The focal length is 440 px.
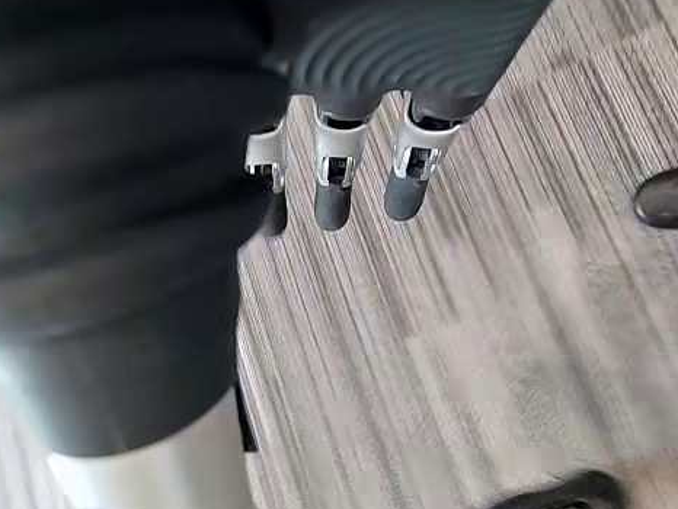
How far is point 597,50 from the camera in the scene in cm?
54.1

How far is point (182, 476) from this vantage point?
6.5cm

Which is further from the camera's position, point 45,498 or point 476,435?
point 45,498

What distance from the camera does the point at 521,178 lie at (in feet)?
1.86

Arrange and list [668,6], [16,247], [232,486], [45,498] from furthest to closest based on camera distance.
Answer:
1. [45,498]
2. [668,6]
3. [232,486]
4. [16,247]

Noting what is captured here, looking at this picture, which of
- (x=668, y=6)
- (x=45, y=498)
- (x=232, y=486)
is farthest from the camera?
(x=45, y=498)

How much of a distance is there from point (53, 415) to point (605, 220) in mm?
597

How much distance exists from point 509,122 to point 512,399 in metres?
0.34

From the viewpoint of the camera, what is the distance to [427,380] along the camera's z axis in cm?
60.0

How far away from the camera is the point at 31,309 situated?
0.164 ft

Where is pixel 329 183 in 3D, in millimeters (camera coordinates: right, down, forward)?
(-4, -27, 171)

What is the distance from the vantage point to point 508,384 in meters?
0.57

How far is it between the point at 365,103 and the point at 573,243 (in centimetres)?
49.8

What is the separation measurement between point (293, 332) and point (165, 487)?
1.985 ft

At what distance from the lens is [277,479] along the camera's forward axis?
0.67m

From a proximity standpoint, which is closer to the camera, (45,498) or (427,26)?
(427,26)

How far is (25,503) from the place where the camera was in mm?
866

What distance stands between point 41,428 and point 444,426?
599mm

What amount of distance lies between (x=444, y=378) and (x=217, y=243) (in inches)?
22.69

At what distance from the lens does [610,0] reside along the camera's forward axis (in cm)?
53.6

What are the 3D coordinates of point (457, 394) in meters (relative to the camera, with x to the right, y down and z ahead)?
(0.152, 0.182, 0.588)

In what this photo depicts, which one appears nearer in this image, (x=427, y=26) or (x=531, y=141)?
(x=427, y=26)

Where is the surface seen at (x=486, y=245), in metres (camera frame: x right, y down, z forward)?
(0.185, -0.012, 0.578)
